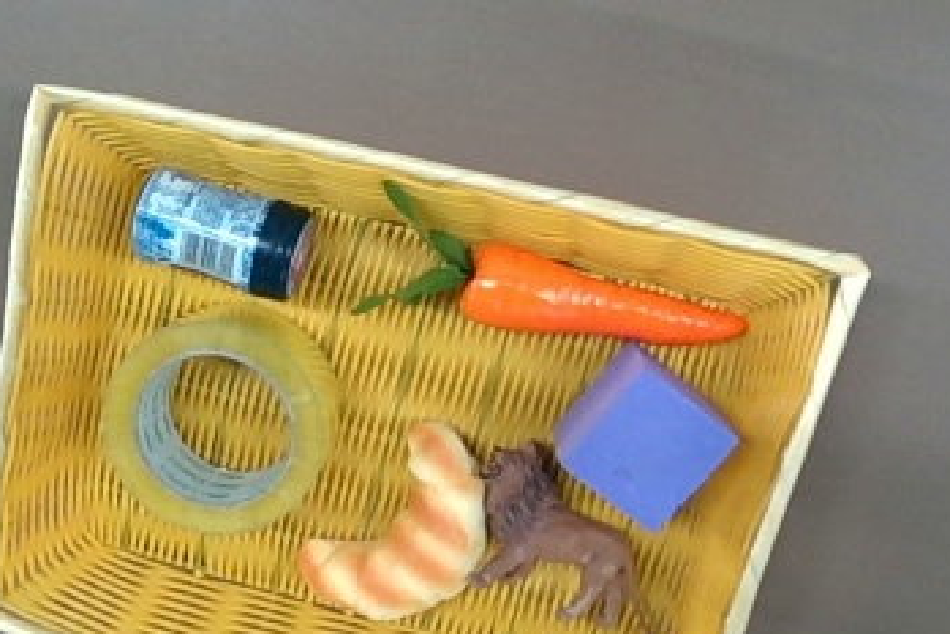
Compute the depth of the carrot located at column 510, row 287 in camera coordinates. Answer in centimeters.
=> About 51.5 cm from the camera.
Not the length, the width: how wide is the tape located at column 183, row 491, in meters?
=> The tape located at column 183, row 491: about 0.118 m.
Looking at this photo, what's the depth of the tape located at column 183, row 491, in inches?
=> 21.2 in or so.
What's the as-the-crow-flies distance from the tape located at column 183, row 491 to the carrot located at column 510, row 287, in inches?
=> Roughly 7.7 in.
